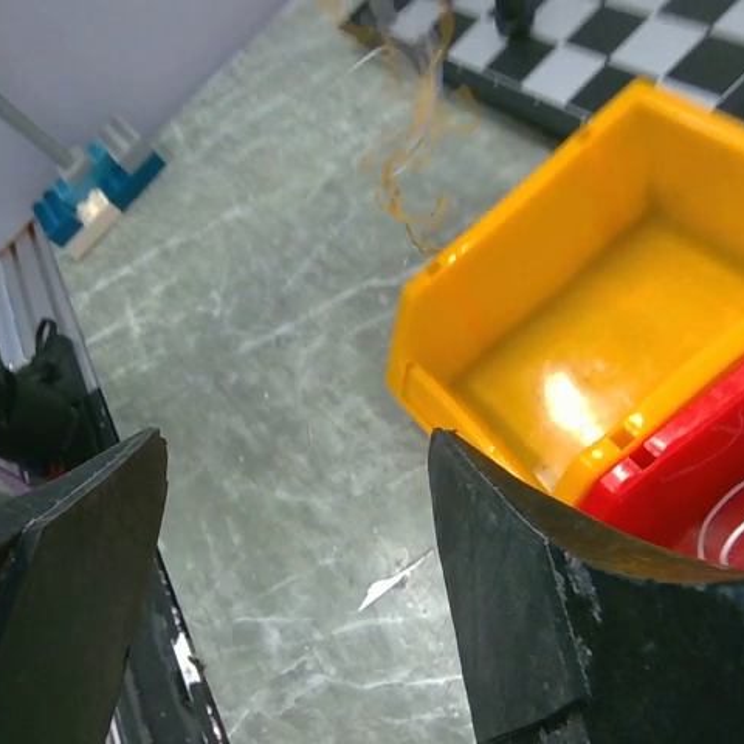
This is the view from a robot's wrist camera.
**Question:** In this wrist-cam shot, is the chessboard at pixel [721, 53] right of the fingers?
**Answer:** yes

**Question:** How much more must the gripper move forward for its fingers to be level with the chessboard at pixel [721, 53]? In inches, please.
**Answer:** In the gripper's forward direction, the gap from the tips to the chessboard at pixel [721, 53] measures 9.9 in.

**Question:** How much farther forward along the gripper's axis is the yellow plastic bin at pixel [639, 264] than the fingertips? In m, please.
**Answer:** Depth-wise, along the approach, the yellow plastic bin at pixel [639, 264] lies in front of the fingers by 0.163 m.

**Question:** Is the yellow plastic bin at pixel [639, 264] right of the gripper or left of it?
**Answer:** Relative to my fingers, the yellow plastic bin at pixel [639, 264] is on my right.

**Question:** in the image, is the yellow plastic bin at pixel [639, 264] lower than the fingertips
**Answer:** No.

